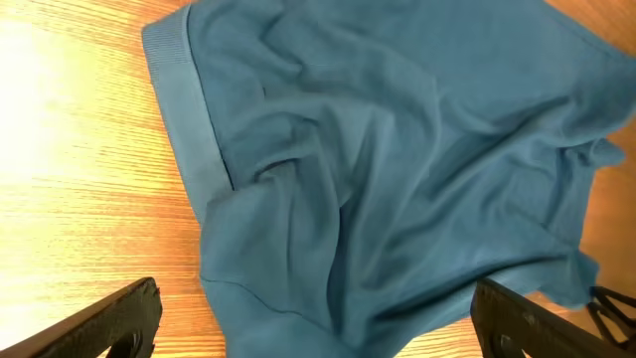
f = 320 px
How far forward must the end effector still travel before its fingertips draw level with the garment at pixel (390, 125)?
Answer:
216 mm
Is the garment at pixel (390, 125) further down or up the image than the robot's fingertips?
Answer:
up
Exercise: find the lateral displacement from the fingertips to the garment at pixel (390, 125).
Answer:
66 mm to the right
